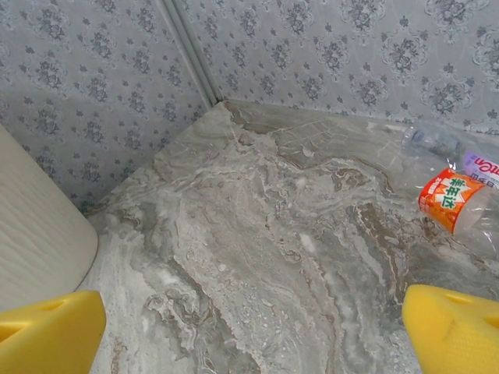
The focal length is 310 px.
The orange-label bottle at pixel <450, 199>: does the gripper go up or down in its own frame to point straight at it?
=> Down.
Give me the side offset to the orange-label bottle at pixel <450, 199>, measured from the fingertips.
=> 19.5 centimeters right.
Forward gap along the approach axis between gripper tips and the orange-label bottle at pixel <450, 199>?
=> 19.2 centimeters.
